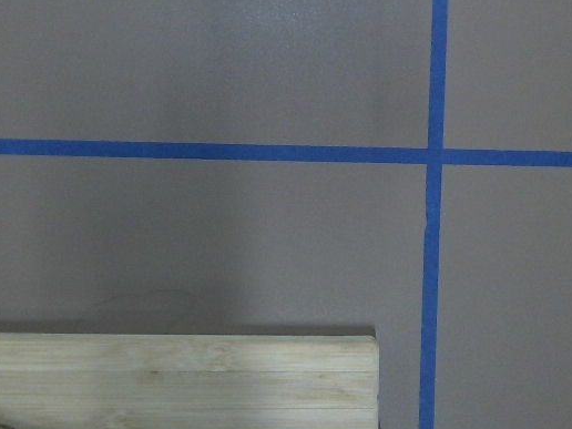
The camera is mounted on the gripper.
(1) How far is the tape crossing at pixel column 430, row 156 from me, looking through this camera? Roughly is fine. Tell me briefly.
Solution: Somewhere near 327 mm.
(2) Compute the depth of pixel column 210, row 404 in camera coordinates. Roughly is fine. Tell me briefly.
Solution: 317 mm.
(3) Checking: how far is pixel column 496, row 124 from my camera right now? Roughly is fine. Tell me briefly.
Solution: Roughly 326 mm from the viewpoint.
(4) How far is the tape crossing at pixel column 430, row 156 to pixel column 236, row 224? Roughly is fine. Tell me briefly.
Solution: Straight line: 132 mm.
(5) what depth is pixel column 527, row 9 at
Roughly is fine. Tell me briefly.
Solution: That's 323 mm.
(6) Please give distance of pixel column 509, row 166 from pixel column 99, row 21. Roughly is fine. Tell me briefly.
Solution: approx 278 mm
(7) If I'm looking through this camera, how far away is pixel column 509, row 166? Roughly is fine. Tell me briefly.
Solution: Looks like 327 mm.
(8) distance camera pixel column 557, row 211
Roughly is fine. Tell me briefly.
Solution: Looks like 328 mm.
